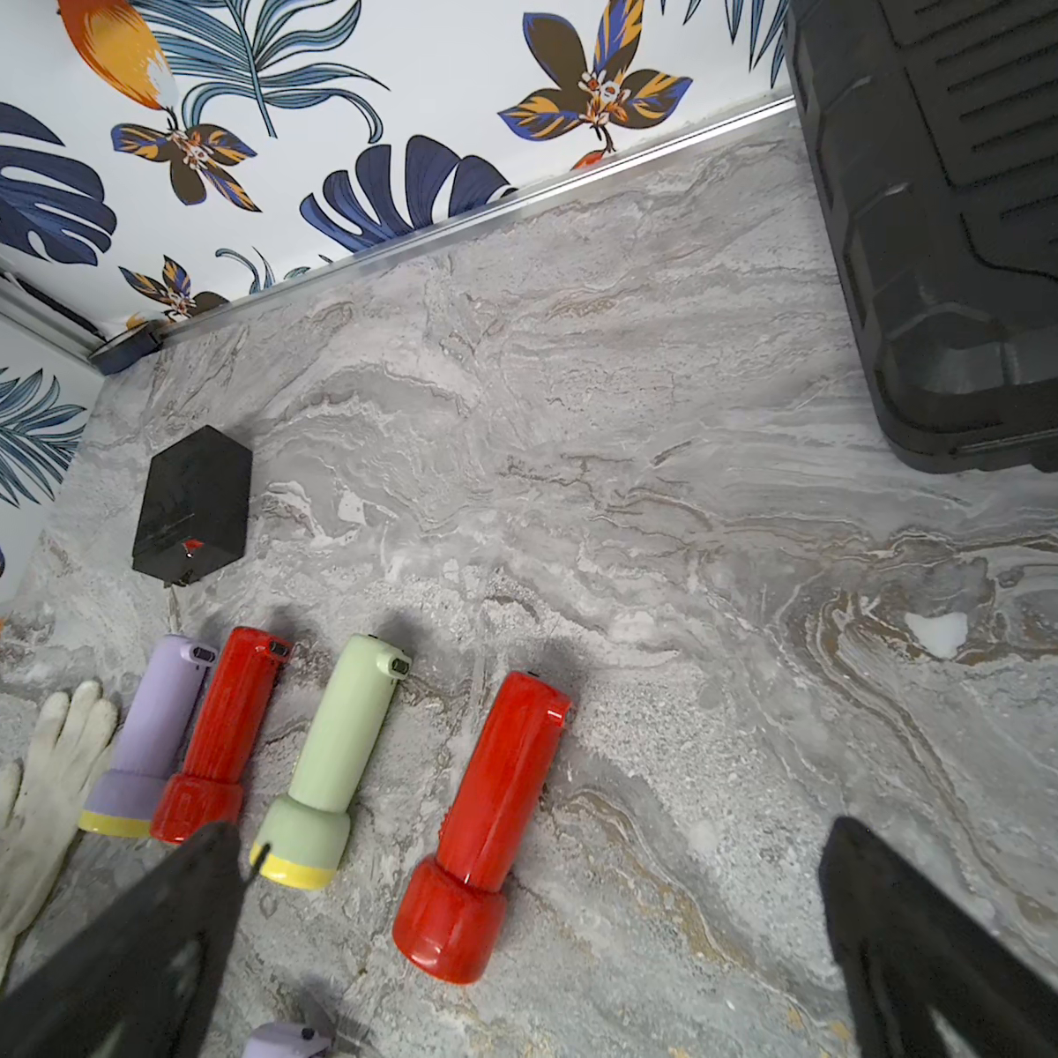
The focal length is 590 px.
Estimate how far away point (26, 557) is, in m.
0.70
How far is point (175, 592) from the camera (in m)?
0.50
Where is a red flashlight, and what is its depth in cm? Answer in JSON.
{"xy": [447, 923], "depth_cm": 25.1}
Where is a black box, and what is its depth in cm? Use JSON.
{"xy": [194, 516], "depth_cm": 44.2}
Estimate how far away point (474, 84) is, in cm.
44.1
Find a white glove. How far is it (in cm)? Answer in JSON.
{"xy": [29, 828], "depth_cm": 45.8}
